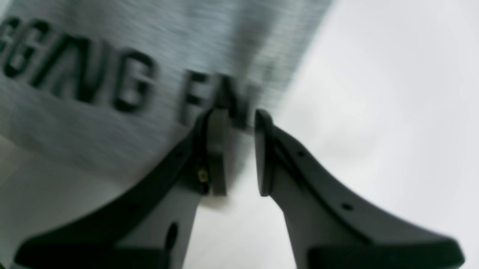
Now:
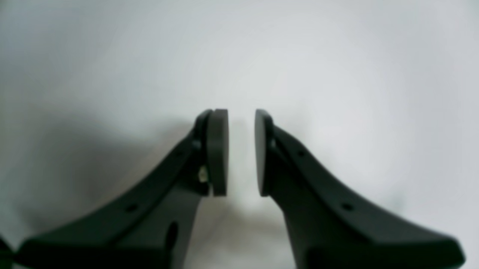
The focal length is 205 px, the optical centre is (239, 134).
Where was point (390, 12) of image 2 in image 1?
[408, 105]
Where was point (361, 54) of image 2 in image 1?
[367, 145]
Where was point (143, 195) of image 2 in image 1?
on the gripper
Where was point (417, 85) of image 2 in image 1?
[402, 183]
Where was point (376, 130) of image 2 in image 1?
hidden
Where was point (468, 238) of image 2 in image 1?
out of view
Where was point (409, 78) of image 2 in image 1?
[399, 175]
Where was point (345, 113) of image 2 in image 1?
hidden
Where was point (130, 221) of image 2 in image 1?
on the gripper
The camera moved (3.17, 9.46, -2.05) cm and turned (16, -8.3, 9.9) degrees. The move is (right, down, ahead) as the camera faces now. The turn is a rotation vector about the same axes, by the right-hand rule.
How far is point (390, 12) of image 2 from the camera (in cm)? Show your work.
Match in image 1: (408, 105)
Lens distortion: small
Without the rotation = (408, 105) rotated by (-16, 8.3, -9.9) degrees = (456, 127)
Disparity in y = 127 − 12 = 115 px
Pixels from centre = 127 − 134 = -7 px
Depth = (focal length × move down − pixels from centre × move ahead) / disparity = (205 × 9.46 − (-7) × (-2.05)) / 115 = (1939.3 − 14.35) / 115 = 1924.95 / 115 = 16.7 cm
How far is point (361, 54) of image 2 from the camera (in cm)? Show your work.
Match in image 1: (367, 145)
Lens distortion: small
Without the rotation = (367, 145) rotated by (-16, 8.3, -9.9) degrees = (425, 180)
Disparity in y = 180 − 54 = 126 px
Pixels from centre = 180 − 134 = 46 px
Depth = (focal length × move down − pixels from centre × move ahead) / disparity = (205 × 9.46 − 46 × (-2.05)) / 126 = (1939.3 − (-94.3)) / 126 = 2033.6 / 126 = 16.1 cm
